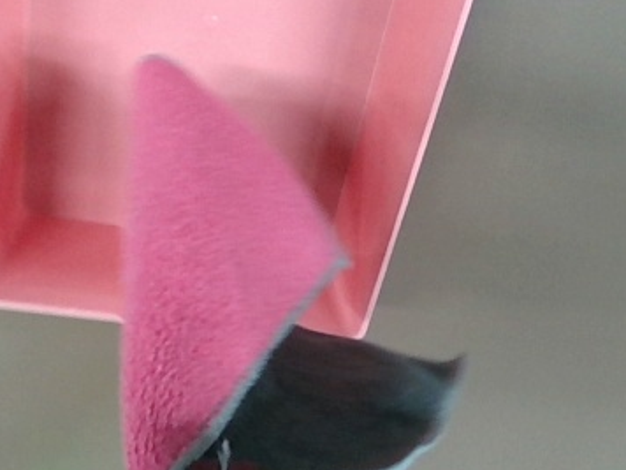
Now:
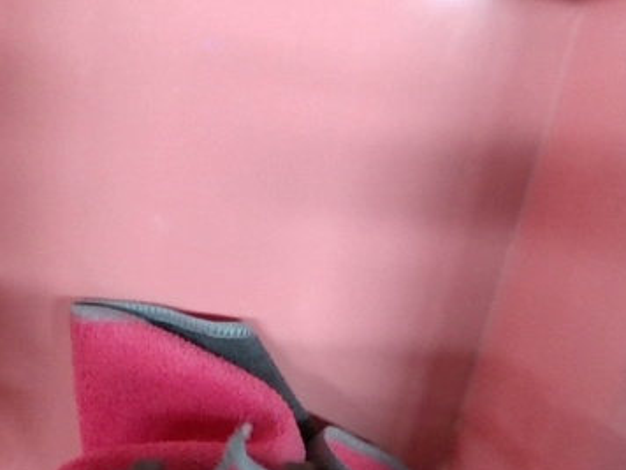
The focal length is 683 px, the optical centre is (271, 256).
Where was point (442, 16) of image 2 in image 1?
out of view
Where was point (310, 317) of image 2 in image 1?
[266, 20]
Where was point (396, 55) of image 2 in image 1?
out of view
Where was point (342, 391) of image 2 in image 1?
[287, 77]
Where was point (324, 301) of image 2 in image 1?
[275, 9]
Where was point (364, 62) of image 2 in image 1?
out of view
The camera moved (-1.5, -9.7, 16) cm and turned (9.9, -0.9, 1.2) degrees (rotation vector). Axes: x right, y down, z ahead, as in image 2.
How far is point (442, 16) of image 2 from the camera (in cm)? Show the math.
Match in image 1: out of view, so can't triangulate
Depth: about 24.2 cm
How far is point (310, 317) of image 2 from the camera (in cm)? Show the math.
Match in image 1: (266, 20)
Lens distortion: small
Without the rotation = (266, 20) rotated by (-9.9, 0.9, -1.2) degrees = (273, 146)
Disparity in y = 146 - 317 = -171 px
Pixels from centre = 146 - 256 = -110 px
Depth = (focal length * move down - pixels from centre * move ahead) / disparity = (683 * (-9.7) - (-110) * 16) / (-171) = (-6625.1 - (-1760)) / (-171) = -4865.1 / (-171) = 28.5 cm
